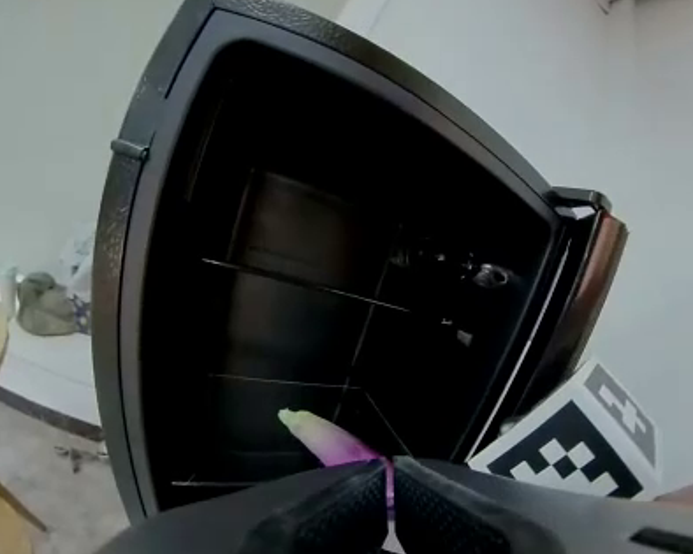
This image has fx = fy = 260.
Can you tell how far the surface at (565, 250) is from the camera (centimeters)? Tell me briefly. The camera is separated from the surface at (565, 250) by 22.4 cm.
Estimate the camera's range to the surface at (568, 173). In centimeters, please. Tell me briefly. The surface at (568, 173) is at a depth of 73.0 cm.
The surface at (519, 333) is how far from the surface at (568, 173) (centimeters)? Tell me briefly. The distance of the surface at (568, 173) from the surface at (519, 333) is about 87.6 cm.
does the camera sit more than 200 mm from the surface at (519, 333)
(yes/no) yes
